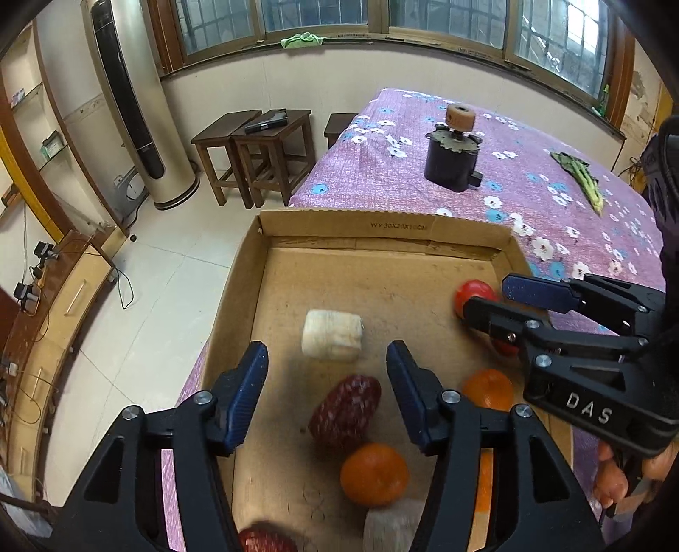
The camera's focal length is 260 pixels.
Which object, the point at (297,218) or the point at (304,374), has more distance to the camera? Answer: the point at (297,218)
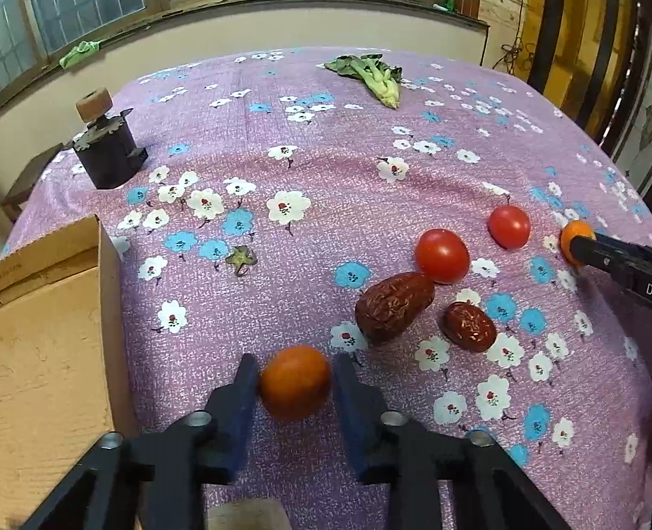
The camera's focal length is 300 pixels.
Which object, the point at (390,327) or the point at (493,284), has more distance to the camera? Answer: the point at (493,284)
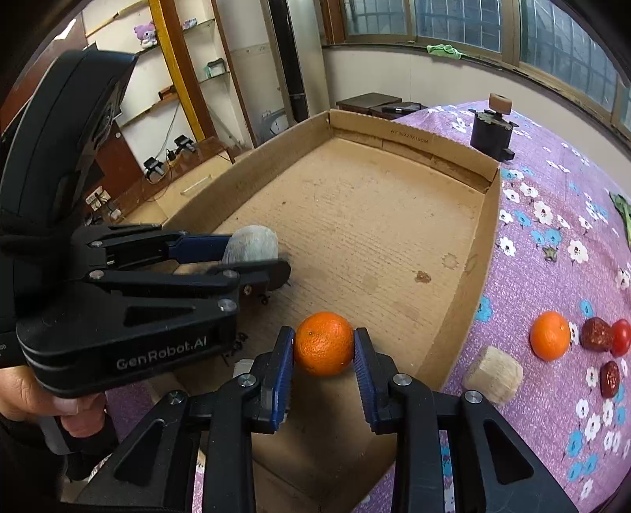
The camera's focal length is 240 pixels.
Which object, the point at (420,209) or the point at (172,144), has more distance to the camera? Answer: the point at (172,144)
